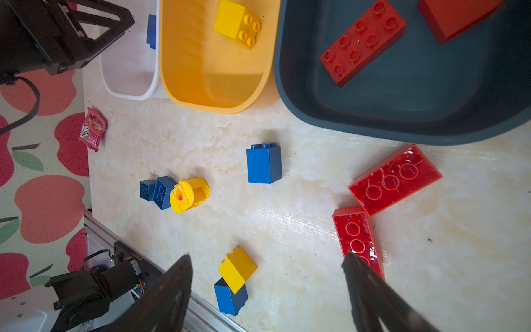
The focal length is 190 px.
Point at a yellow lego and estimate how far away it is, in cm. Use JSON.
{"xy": [238, 23], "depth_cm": 20.6}
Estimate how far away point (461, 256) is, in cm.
16.2
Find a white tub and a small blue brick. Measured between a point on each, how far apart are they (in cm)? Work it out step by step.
White tub: pixel (130, 61), depth ≈ 33.6 cm
Small blue brick: pixel (231, 301), depth ≈ 26.2 cm
Difference across the image ≈ 40.6 cm
Depth difference = 33.6 − 26.2 = 7.4 cm
Total distance = √(difference across the image² + depth difference²) = √(40.6² + 7.4²) = 41.3 cm
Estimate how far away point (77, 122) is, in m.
0.548
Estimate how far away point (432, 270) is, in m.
0.173
